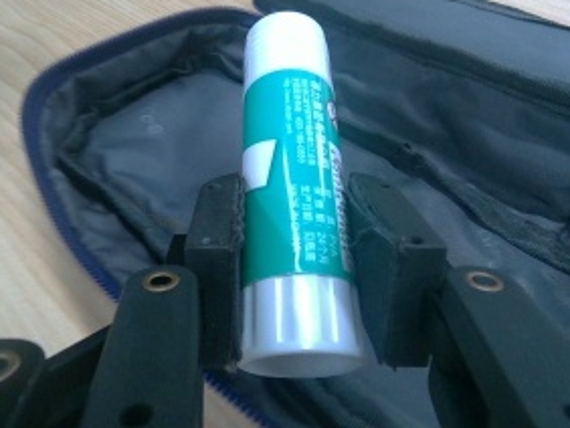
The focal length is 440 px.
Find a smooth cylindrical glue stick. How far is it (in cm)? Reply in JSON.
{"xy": [302, 338], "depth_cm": 7.2}
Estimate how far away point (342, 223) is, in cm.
8.7
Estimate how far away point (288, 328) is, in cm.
7.3
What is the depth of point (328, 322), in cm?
7.4
